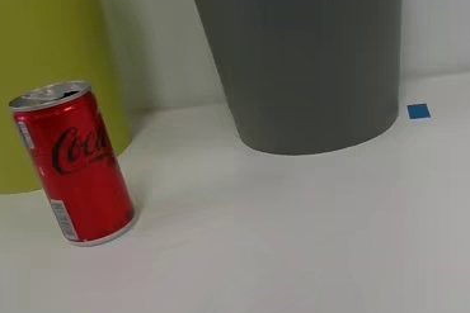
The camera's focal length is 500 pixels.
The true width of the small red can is 49 mm.
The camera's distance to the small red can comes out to 313 mm.
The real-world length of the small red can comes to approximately 111 mm.
